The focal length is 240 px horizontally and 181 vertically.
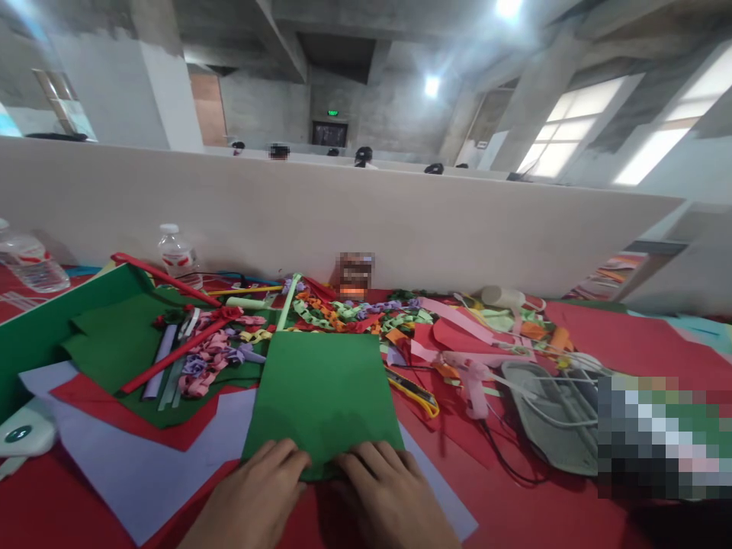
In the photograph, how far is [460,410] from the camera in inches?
15.99

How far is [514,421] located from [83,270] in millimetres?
1074

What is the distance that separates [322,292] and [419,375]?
30.3 centimetres

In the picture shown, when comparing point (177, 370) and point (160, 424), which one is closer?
point (160, 424)

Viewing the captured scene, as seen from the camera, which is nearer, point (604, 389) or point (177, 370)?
point (177, 370)

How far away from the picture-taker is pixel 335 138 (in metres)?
5.494

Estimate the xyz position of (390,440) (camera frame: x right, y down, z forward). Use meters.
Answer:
(0.031, 0.307, 0.345)

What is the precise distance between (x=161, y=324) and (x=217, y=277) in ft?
0.832

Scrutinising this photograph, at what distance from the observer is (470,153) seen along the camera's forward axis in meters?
5.301

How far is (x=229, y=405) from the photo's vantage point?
0.342 meters

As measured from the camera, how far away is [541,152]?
4493 mm

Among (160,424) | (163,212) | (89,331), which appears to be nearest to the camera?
(160,424)

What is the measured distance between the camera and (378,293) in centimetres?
68.6

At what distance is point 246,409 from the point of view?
1.121 feet

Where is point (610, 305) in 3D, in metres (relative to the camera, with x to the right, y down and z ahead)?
(0.706, 0.117, 0.801)

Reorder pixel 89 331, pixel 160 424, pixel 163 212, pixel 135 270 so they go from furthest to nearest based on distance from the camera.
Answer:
pixel 163 212, pixel 135 270, pixel 89 331, pixel 160 424

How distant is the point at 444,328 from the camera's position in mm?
572

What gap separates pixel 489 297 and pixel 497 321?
0.292ft

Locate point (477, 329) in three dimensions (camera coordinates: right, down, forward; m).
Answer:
(0.256, 0.170, 0.606)

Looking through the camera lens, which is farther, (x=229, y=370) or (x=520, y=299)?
(x=520, y=299)

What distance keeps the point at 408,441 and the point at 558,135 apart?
6063mm

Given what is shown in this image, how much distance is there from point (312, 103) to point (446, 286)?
236.86 inches

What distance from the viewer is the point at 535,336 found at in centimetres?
60.5
